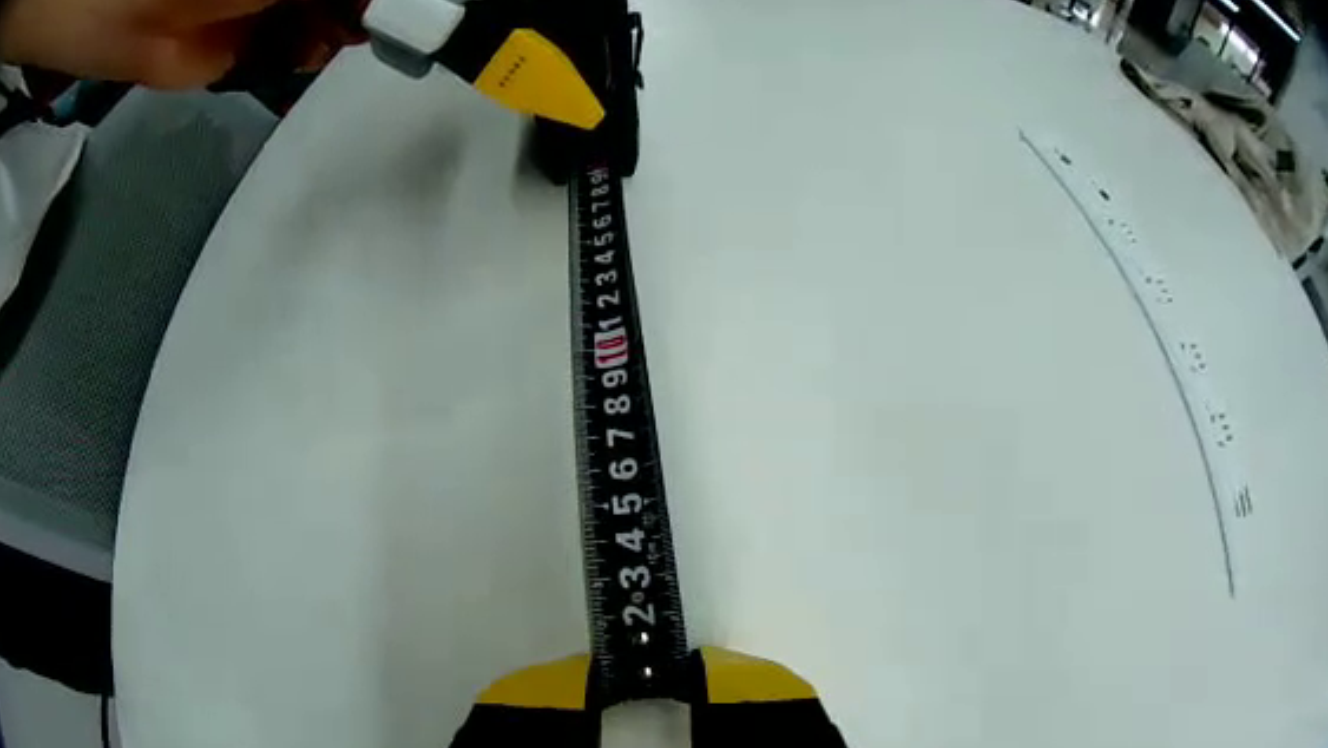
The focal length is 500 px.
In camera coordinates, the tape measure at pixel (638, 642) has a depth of 11 centimetres.
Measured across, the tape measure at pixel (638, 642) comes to 2 centimetres.
